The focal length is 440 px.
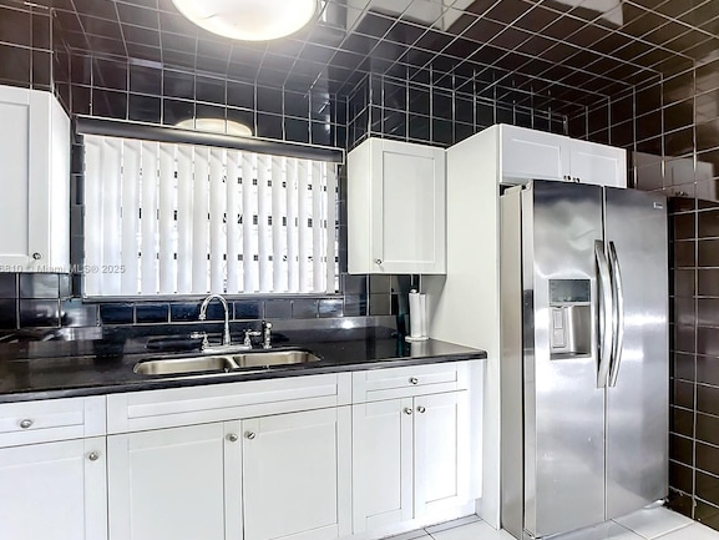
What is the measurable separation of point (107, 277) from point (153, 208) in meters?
0.41

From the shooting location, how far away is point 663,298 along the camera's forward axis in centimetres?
228

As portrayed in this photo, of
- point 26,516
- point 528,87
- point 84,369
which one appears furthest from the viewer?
point 528,87

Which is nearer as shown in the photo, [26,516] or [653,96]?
[26,516]

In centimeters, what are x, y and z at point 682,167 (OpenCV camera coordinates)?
(172, -54, 233)

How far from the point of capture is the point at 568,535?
2142mm

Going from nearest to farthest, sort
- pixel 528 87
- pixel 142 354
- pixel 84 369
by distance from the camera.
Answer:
pixel 84 369 → pixel 142 354 → pixel 528 87

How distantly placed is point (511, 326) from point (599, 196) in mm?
753

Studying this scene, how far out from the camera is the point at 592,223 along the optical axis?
210cm

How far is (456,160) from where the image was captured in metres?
2.47

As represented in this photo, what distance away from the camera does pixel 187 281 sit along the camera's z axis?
7.69 feet

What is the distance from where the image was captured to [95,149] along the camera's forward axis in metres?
2.22

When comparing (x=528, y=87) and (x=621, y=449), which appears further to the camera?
(x=528, y=87)

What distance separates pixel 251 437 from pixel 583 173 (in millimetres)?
2154

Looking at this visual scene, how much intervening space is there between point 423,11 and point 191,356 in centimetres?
193

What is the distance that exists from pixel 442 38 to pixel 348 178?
928mm

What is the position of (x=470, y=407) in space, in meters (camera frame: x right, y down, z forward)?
(0.57, 0.70, 2.25)

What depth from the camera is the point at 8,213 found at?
176 cm

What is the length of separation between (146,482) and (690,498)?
8.64ft

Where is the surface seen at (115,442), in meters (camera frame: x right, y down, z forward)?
(-0.89, 0.63, 1.63)

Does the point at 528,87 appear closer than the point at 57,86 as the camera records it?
No

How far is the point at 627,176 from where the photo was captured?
261 cm

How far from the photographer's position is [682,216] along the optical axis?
234 cm
